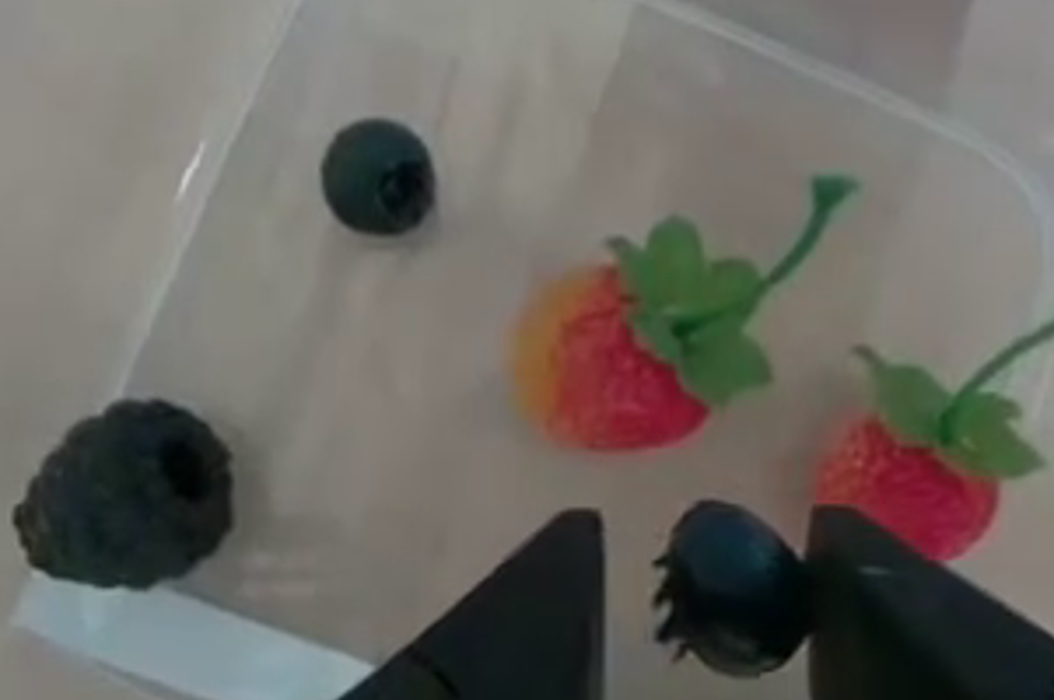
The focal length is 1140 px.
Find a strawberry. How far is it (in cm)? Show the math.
Position in the image: (635, 348)
Edges: (649, 237), (749, 390)
Apparent span = √((749 - 649)² + (390 - 237)²) = 183 px
Real span ≈ 2.6 cm
Depth = focal length · real span / apparent span = 1140 · 2.6 / 183 = 16.2 cm
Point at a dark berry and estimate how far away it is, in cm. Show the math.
Position in the image: (127, 502)
Edges: (29, 493), (229, 493)
Apparent span = 229 - 29 = 200 px
Real span ≈ 2.5 cm
Depth = focal length · real span / apparent span = 1140 · 2.5 / 200 = 14.2 cm
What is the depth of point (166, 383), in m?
0.176
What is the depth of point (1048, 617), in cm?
17.8
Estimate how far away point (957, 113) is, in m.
0.188
